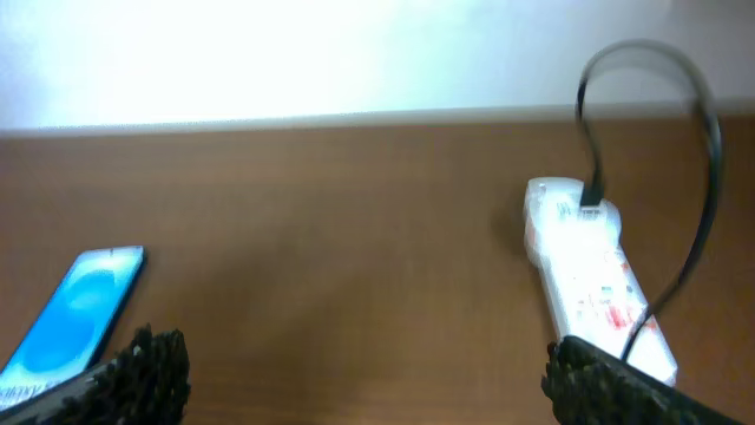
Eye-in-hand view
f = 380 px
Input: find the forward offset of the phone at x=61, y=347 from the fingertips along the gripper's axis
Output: 173mm
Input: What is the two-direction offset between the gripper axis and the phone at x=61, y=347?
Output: Left by 269mm, down by 170mm
